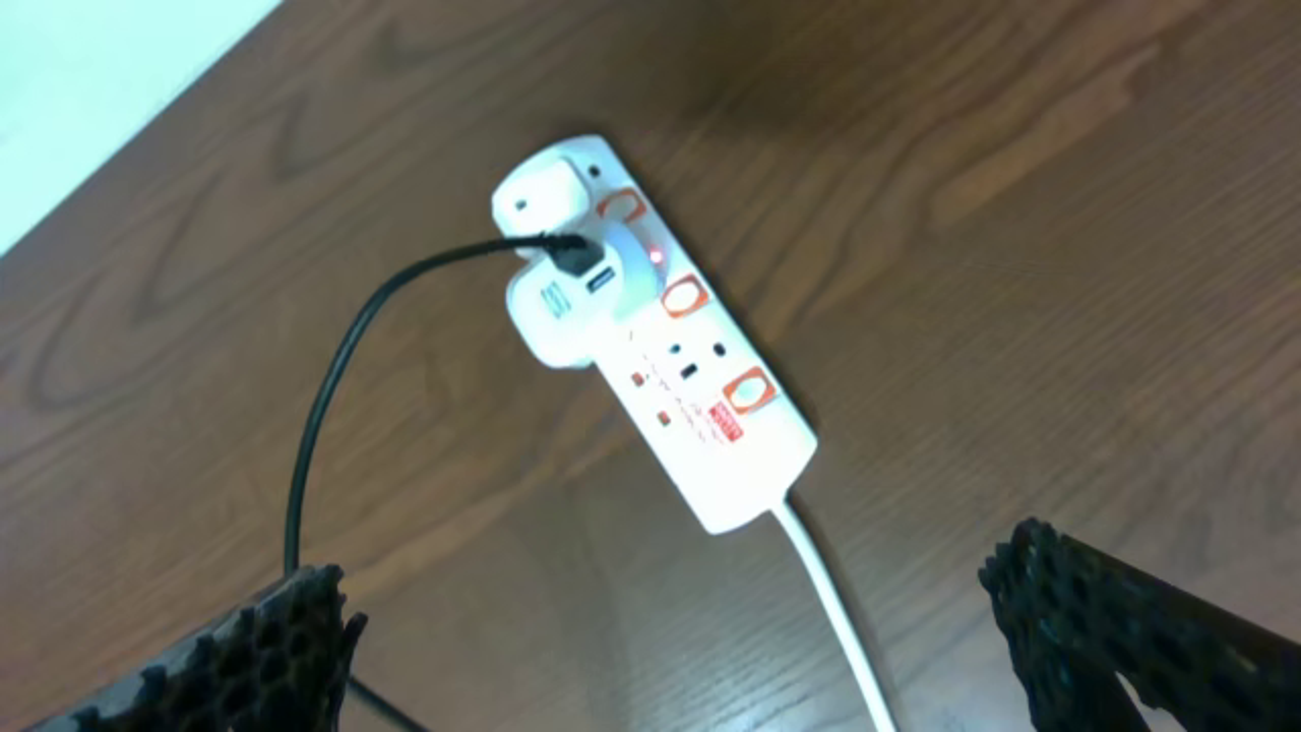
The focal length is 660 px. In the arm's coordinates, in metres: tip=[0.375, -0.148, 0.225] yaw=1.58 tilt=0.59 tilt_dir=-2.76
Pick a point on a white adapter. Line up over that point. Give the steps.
White adapter: pixel (635, 318)
Where the gripper would land: (757, 494)
Error right in the picture ≈ -0.055 m
Error up in the picture ≈ 0.082 m
Picture right, in the arm's axes = (cos(yaw), sin(yaw)) = (cos(1.58), sin(1.58)) = (-0.009, 1.000)
Picture up, in the arm's axes = (-sin(yaw), cos(yaw)) = (-1.000, -0.009)
Move = error right × picture right + error up × picture up = -0.055 × (-0.009, 1.000) + 0.082 × (-1.000, -0.009) = (-0.082, -0.056) m
Target = tip + move = (0.375, -0.148) + (-0.082, -0.056) = (0.293, -0.204) m
Length of the move = √((-0.082)² + (-0.056)²) = 0.099 m
Lined up already (within 0.02 m)? 0.099 ≥ 0.02, so no
